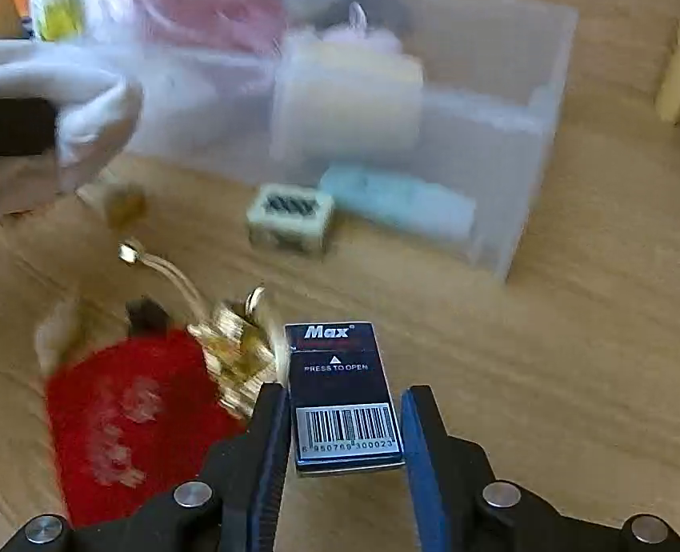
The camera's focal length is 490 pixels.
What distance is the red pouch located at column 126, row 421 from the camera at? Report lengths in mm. 148 mm
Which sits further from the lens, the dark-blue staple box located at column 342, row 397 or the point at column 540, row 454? the point at column 540, row 454
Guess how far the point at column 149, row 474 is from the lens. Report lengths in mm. 138 mm
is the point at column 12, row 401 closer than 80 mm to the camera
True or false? false
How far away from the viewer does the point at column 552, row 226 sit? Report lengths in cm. 22.9 cm
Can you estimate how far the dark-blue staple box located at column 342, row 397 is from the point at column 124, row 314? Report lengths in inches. 4.5 in
